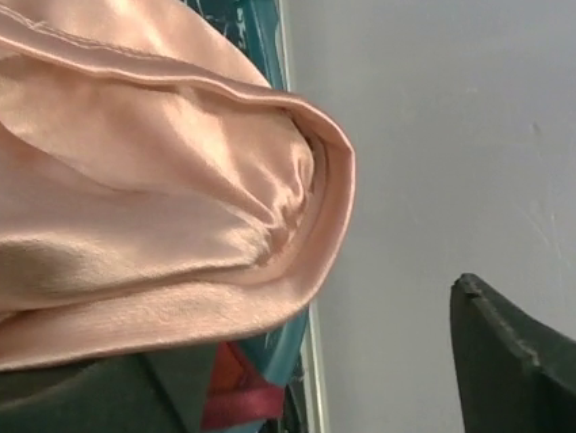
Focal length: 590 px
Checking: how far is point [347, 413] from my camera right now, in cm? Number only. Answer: 42.9
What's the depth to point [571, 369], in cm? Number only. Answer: 7.8
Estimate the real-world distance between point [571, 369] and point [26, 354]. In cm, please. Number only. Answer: 8.1
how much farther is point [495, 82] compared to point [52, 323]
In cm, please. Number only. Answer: 25.5
